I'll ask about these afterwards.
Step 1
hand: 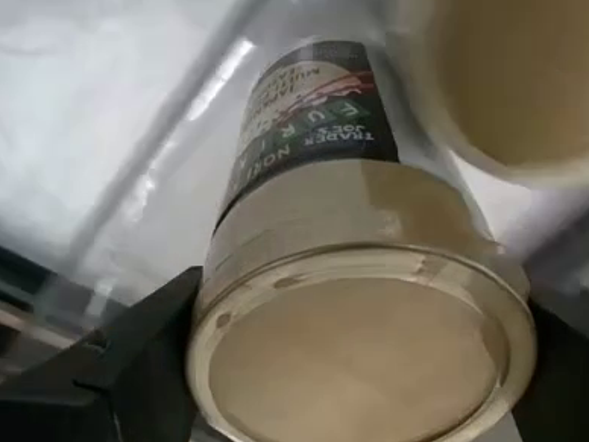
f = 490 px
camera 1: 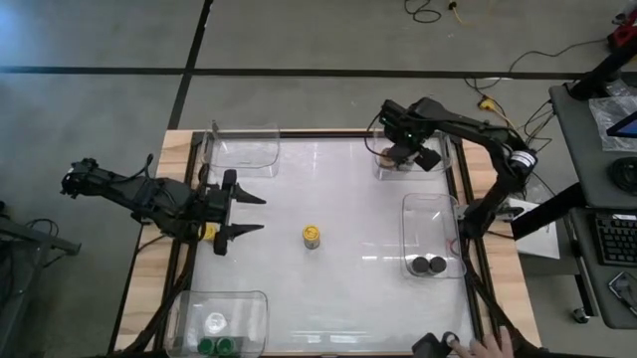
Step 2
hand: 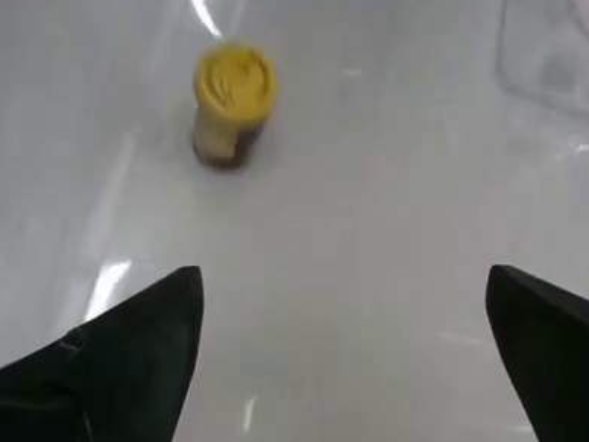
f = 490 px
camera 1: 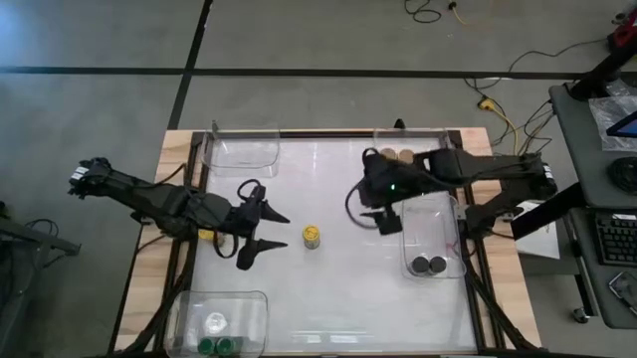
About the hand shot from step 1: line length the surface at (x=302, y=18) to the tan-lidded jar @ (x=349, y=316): 14.5 cm
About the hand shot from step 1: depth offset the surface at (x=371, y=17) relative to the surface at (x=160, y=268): -6.7 cm
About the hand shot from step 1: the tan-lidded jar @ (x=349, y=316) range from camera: 7.9 cm
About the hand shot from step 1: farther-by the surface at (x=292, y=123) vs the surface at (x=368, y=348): 2.2 cm
